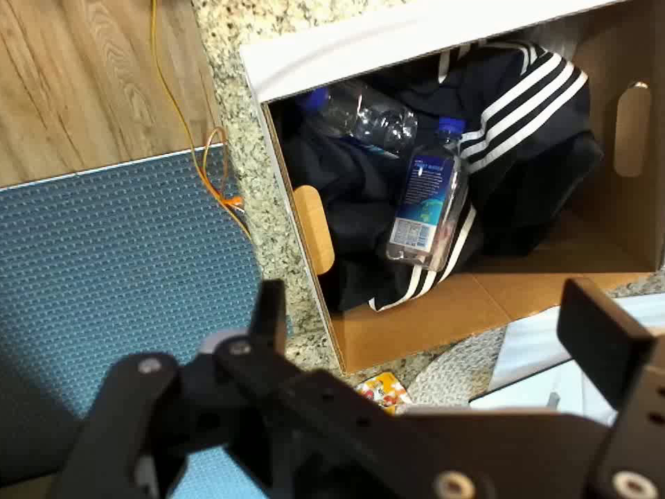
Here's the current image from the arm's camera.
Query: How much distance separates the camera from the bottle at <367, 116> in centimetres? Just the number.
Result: 53.3
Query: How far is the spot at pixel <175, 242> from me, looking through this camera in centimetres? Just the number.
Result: 148.5
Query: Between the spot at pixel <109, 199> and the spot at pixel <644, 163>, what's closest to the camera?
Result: spot at pixel <644, 163>
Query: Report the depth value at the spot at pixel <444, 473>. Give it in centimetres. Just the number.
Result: 7.2
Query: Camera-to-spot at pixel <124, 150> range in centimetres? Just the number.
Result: 138.3
